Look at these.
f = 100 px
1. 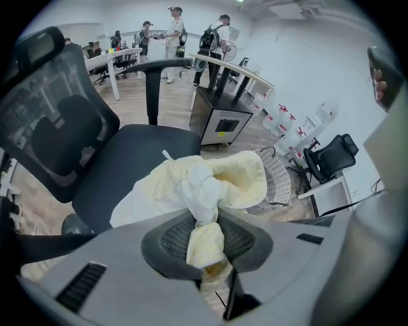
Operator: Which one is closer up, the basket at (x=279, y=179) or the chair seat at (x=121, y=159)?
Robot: It's the chair seat.
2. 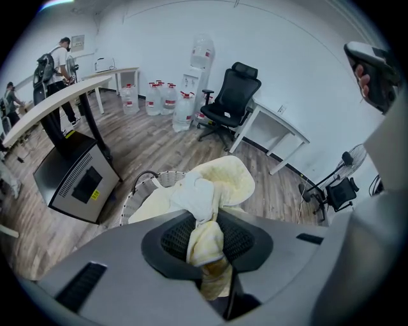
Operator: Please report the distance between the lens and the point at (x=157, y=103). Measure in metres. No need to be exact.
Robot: The depth is 1.6 m.
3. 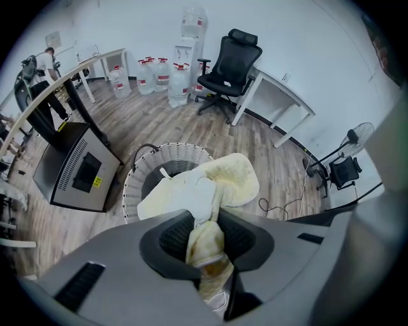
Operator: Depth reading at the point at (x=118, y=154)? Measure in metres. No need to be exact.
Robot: Close to 0.9 m.
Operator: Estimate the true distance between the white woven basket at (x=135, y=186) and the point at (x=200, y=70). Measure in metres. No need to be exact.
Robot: Close to 1.8 m.
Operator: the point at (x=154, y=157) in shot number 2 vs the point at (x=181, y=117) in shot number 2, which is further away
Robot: The point at (x=181, y=117) in shot number 2 is more distant.
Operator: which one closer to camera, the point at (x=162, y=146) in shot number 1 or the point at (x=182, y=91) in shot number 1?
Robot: Should be the point at (x=162, y=146) in shot number 1.
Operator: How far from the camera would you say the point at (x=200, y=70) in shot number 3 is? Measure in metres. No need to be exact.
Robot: Approximately 1.2 m.
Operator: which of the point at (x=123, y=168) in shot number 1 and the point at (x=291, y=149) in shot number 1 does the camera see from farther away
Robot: Farther: the point at (x=291, y=149) in shot number 1
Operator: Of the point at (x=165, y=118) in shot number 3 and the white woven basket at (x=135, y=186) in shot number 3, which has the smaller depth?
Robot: The white woven basket at (x=135, y=186) in shot number 3, I think.
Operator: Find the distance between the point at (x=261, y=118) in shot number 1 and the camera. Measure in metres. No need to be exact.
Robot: Roughly 2.3 m.
